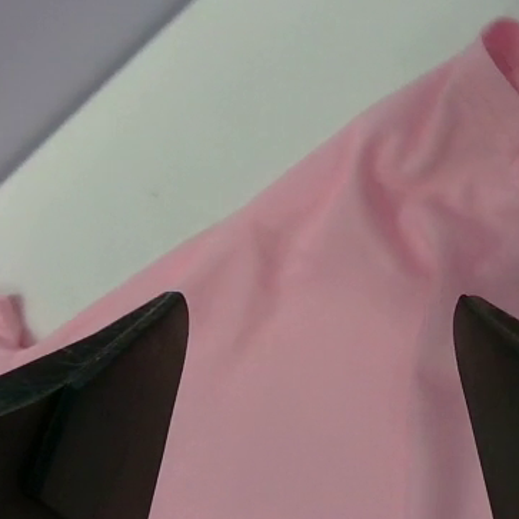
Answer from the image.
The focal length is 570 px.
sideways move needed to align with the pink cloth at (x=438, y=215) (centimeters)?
5.6 centimeters right.
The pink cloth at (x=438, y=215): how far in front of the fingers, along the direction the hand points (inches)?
Around 3.4 inches forward.
